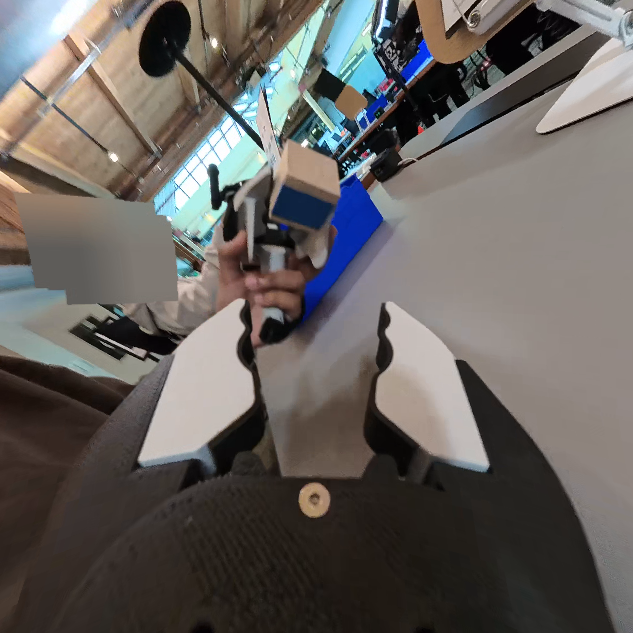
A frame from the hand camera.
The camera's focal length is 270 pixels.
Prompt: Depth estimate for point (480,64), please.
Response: Roughly 151 cm

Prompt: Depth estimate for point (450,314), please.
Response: Roughly 23 cm

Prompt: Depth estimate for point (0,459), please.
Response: Roughly 20 cm

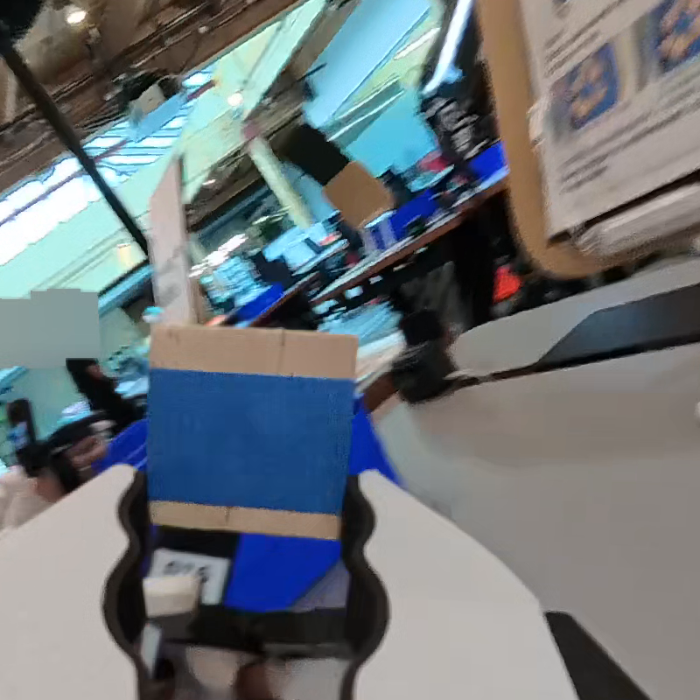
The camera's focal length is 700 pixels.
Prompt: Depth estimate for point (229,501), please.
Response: Roughly 13 cm

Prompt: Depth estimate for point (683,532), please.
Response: Roughly 39 cm

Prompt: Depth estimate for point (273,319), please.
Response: Roughly 491 cm

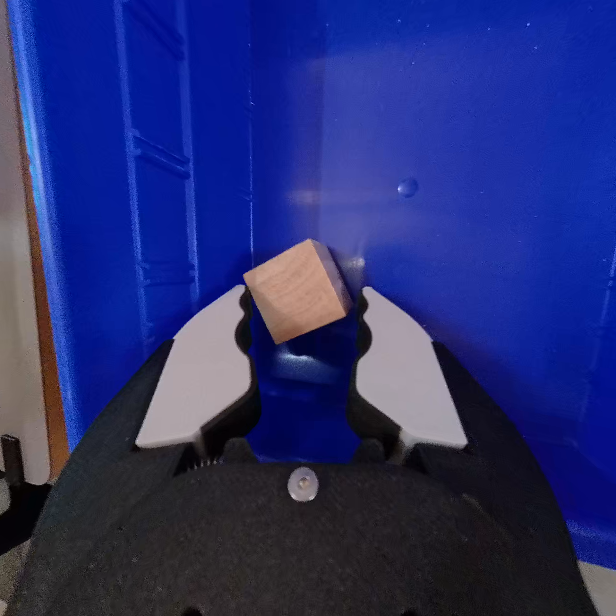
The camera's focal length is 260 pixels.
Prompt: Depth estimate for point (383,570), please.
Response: Roughly 4 cm

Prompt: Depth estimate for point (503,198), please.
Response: Roughly 13 cm

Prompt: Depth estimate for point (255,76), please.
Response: Roughly 15 cm

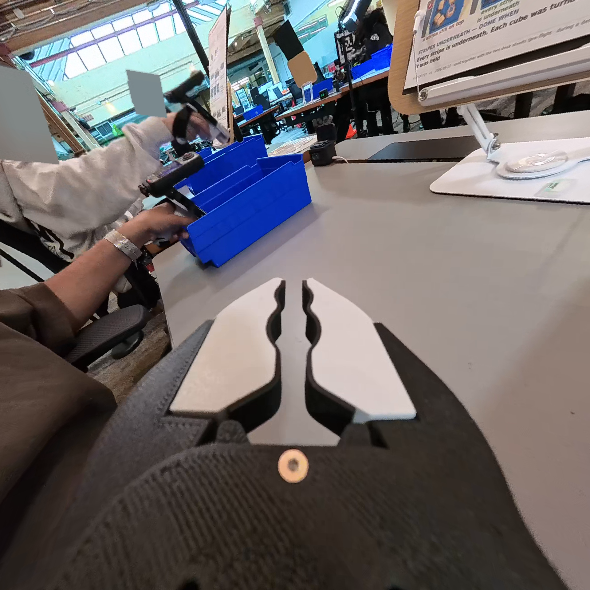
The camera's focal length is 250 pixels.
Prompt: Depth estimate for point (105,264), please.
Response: Roughly 43 cm

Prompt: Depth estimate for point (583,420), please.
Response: Roughly 15 cm

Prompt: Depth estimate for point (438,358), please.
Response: Roughly 21 cm

